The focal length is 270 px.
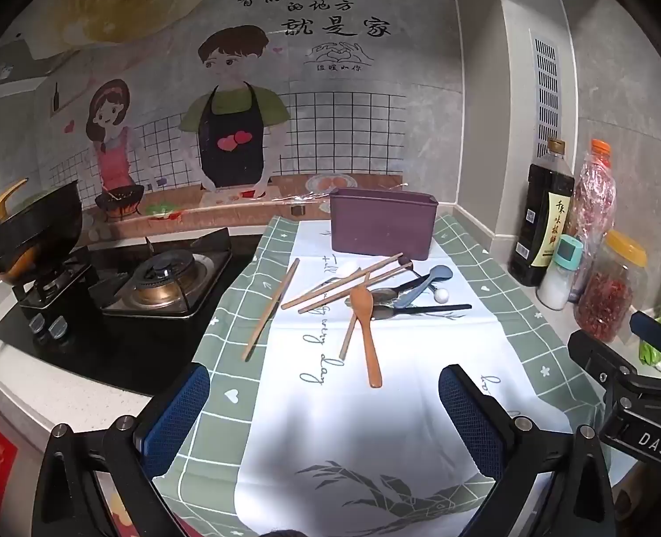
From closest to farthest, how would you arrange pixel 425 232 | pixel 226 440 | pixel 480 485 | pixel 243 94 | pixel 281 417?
1. pixel 480 485
2. pixel 226 440
3. pixel 281 417
4. pixel 425 232
5. pixel 243 94

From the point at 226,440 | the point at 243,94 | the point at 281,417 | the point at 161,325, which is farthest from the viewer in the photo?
the point at 243,94

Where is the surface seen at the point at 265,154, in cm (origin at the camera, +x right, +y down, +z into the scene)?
(-14.7, -26.3, 57.3)

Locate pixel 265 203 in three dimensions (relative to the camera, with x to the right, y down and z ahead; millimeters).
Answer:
(-152, -156, 622)

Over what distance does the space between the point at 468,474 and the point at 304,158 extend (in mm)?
621

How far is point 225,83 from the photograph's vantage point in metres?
0.481

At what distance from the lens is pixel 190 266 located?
0.404 meters

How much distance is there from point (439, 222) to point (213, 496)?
25.44 inches

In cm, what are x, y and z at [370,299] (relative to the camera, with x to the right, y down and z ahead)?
(5.2, 3.9, 34.7)

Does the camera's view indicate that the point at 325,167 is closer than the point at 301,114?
No

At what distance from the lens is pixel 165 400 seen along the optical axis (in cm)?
7.0

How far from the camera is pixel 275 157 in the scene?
578mm

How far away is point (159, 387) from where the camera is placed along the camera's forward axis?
0.229 m

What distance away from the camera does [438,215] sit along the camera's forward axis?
627 mm

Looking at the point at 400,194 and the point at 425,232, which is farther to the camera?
the point at 400,194

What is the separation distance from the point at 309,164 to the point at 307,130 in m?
0.082

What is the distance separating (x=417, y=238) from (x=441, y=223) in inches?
7.23

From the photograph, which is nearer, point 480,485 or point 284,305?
point 480,485

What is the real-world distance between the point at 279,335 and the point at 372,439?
6.21 inches

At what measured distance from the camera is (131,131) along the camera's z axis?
1.668 feet

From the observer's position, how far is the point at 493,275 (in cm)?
41.8

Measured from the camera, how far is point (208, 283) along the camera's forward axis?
1.291ft

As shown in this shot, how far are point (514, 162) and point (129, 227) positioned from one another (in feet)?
3.127
